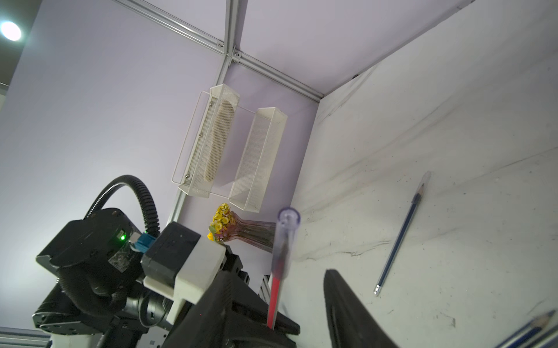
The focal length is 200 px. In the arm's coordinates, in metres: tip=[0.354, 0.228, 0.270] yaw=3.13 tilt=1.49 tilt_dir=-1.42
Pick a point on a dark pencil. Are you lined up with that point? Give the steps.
Dark pencil: at (419, 193)
Where the gripper would land, going straight down: (277, 281)
Gap right in the image ≈ -0.003 m
Gap up in the image ≈ 0.175 m
Image right, in the arm's axes = (cos(yaw), sin(yaw)) = (cos(3.13), sin(3.13)) = (-1.000, 0.012)
Image up, in the arm's axes = (-sin(yaw), cos(yaw)) = (-0.012, -1.000)
Move = gap right × image right + gap up × image up = -0.003 × (-1.000, 0.012) + 0.175 × (-0.012, -1.000) = (0.001, -0.175) m
Target = tip + move = (0.354, 0.228) + (0.001, -0.175) = (0.355, 0.053) m
Distance to move = √(0.001² + (-0.175)²) = 0.175 m
Lined up (within 0.02 m)? 0.175 ≥ 0.02, so no
